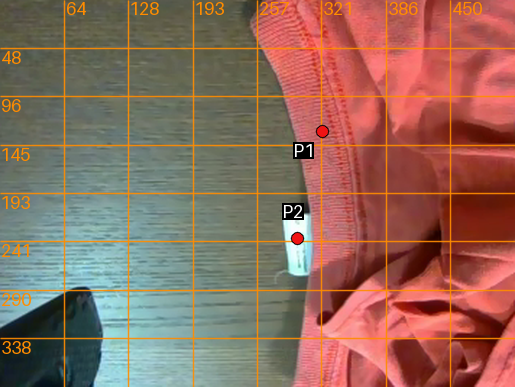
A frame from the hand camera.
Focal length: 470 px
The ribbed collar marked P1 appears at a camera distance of 0.19 m.
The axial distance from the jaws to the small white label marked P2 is 0.10 m.
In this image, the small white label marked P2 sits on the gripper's left.
